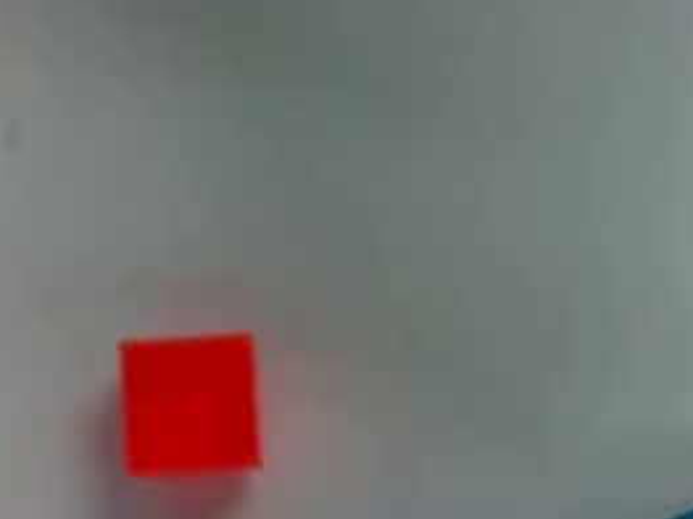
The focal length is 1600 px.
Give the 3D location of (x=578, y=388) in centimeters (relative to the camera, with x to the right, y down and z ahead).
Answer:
(2.9, 1.6, 19.9)

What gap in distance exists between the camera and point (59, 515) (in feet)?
0.646

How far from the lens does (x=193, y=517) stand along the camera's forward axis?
0.646ft

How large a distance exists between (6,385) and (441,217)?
0.192 feet

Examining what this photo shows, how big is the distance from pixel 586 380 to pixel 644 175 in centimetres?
2.8

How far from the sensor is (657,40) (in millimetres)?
208

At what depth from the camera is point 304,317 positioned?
0.661 ft

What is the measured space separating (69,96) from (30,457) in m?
0.046

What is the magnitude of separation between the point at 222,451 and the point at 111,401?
19 mm

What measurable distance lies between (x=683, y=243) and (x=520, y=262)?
21 millimetres

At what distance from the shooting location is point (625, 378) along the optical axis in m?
0.200

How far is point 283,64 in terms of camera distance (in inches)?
8.18

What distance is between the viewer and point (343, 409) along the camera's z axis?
0.199 metres

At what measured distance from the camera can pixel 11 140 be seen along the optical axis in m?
0.206

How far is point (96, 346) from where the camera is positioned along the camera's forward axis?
20.1 cm

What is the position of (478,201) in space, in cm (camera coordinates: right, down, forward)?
(1.7, -0.7, 20.4)

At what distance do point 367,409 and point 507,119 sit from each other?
0.041m

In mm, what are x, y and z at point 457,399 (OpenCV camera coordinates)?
(14, 17, 199)
